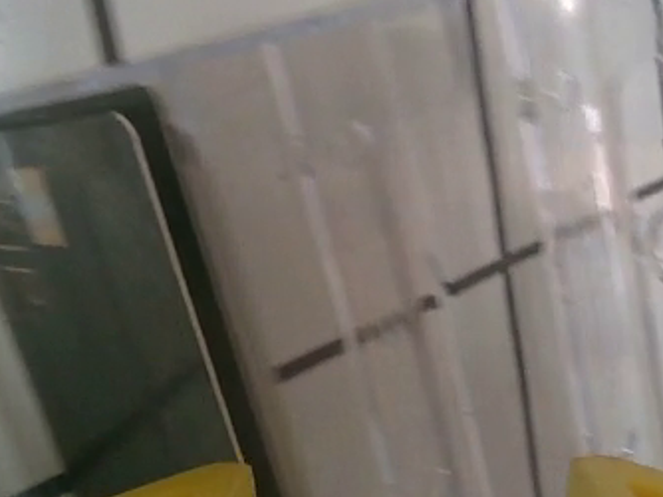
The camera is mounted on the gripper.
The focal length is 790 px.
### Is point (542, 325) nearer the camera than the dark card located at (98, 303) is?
No

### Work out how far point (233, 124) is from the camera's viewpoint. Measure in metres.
It's roughly 0.158 m from the lens.

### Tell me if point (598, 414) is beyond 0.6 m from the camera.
No

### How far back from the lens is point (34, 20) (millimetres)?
132 mm, roughly.

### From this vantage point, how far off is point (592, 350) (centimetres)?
24.7 cm from the camera.

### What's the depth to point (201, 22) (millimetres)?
Its depth is about 151 mm.

